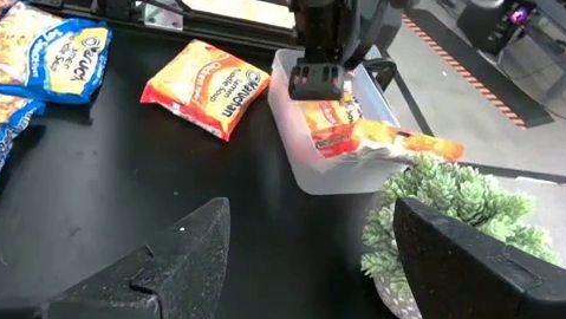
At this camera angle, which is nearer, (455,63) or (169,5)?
(169,5)

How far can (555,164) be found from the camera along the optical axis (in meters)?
2.289

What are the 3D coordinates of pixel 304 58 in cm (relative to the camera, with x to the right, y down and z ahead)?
(2.2, -10.5, 39.7)

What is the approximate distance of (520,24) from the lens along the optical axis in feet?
9.886

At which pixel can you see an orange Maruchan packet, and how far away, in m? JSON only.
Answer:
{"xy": [375, 136], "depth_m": 0.332}

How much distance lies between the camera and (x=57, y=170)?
1.122 ft

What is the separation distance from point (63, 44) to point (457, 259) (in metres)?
0.459

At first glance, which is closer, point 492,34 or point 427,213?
point 427,213

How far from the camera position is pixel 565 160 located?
2.355m

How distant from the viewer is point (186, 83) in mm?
429

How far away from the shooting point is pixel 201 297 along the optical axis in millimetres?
80

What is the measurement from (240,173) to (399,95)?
204.7 centimetres

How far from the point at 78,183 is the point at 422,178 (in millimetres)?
298

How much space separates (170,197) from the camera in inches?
14.17

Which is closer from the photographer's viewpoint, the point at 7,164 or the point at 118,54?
the point at 7,164

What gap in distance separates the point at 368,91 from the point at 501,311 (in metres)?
0.460

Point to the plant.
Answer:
[449, 209]

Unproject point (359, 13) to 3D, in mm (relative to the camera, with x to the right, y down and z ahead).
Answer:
(75, -142, 371)

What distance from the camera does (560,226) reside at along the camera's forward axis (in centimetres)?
189.8
